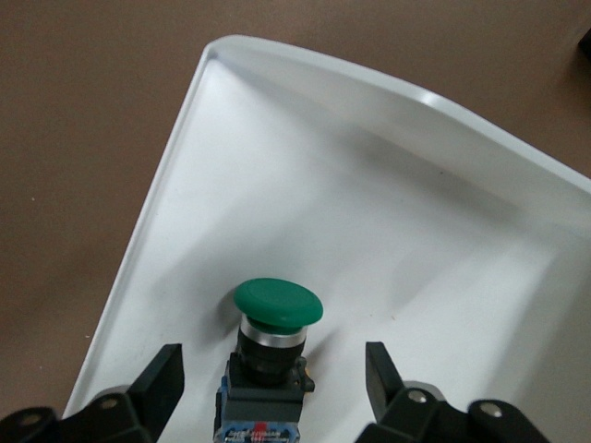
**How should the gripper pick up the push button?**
Gently, by the sides of its body

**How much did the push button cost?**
The photo can't show what the push button cost.

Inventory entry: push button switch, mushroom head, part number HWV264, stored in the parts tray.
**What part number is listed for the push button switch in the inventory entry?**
The listed part number is HWV264.

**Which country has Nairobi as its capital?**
Kenya

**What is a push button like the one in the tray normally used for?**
It is normally pressed by hand to start or switch a machine or circuit.

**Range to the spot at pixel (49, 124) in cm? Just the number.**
21.0

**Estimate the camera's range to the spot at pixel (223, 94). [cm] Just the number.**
14.9

